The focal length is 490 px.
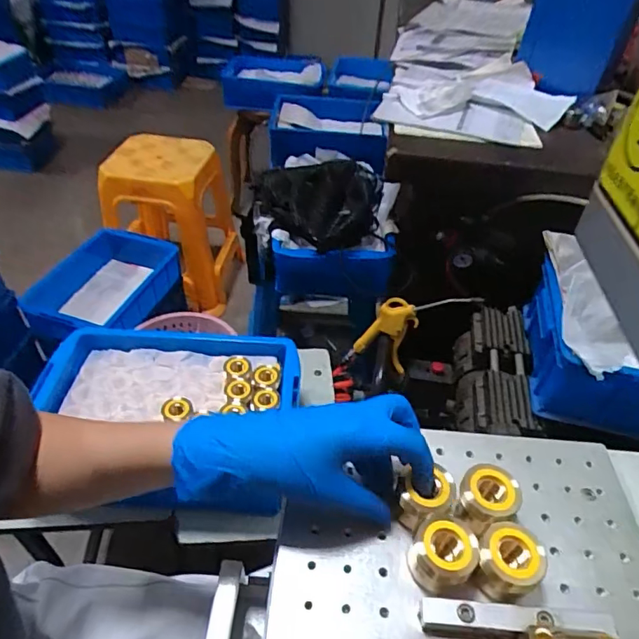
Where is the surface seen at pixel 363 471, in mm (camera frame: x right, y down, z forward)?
(35, 118, 378)

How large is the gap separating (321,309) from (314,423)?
1.340 m

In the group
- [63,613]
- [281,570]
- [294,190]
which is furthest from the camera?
[294,190]

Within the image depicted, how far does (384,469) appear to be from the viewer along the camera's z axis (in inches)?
15.01

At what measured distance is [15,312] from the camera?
112.6 centimetres

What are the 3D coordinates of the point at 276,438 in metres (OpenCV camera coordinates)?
(-0.029, 0.079, 0.322)

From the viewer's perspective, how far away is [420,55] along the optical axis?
3.708 feet

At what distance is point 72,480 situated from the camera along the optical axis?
362 mm

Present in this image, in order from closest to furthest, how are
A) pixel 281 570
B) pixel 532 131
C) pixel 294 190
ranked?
1. pixel 281 570
2. pixel 532 131
3. pixel 294 190

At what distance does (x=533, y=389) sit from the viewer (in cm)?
72.8

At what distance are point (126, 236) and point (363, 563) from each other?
1.228 metres

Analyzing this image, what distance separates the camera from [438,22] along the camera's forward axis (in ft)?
4.254

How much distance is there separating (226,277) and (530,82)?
1.181 m

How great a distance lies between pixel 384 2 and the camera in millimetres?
2145

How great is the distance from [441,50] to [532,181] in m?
0.547

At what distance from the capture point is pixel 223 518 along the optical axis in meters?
0.665

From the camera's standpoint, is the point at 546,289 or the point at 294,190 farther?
the point at 294,190

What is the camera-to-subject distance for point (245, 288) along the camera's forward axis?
1.712 meters

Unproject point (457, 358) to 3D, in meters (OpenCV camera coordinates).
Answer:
(0.266, 0.075, 0.934)

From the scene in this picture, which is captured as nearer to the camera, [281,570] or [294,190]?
[281,570]

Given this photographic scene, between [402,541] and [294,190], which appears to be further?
[294,190]

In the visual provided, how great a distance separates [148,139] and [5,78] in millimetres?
1046

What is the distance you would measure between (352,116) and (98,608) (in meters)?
1.384
